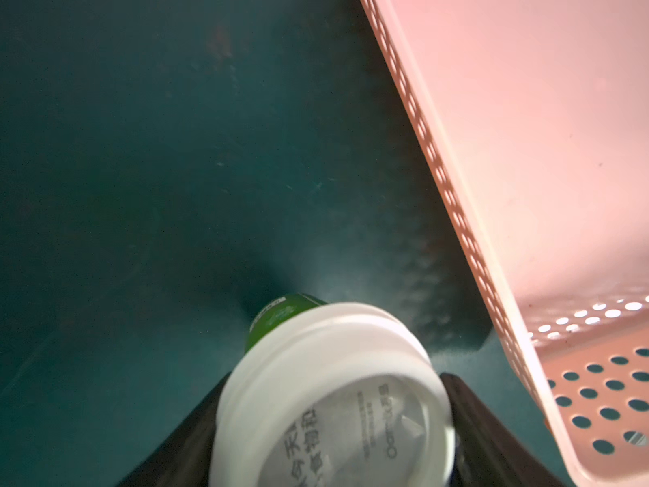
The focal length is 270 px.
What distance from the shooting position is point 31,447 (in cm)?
14.3

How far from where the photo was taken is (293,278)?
173 millimetres

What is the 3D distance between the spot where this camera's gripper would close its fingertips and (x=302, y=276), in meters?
0.09

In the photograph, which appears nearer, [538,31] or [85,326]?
[85,326]

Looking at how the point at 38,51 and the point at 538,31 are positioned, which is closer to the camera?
the point at 38,51

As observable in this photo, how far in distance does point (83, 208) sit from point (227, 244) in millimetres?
70

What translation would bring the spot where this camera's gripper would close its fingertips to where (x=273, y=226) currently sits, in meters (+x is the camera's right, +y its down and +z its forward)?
(-0.038, -0.058, 0.074)

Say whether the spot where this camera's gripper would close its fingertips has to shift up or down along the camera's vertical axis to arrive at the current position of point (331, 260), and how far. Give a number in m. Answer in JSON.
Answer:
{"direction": "up", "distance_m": 0.038}

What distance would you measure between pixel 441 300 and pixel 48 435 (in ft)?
0.76

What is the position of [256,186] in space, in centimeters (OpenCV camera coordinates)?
(-4.0, -3.3, 16.7)

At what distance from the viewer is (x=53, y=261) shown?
145 millimetres

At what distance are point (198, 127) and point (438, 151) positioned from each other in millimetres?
132

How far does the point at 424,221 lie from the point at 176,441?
0.579ft

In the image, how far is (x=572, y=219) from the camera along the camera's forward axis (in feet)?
0.62

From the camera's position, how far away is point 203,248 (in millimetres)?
161

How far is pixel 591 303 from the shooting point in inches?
7.66

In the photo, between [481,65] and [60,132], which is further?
[481,65]

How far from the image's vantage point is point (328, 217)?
17.8cm

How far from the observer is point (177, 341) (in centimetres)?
15.8

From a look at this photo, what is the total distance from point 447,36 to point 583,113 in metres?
0.11

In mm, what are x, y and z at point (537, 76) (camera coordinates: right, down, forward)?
(147, -107, 175)

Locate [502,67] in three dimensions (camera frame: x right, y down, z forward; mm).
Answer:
(121, -112, 173)

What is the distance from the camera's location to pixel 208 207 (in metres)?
0.16

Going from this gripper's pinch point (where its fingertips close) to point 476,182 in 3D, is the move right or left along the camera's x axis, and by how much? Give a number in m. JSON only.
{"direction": "right", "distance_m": 0.098}

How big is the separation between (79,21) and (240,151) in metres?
0.10
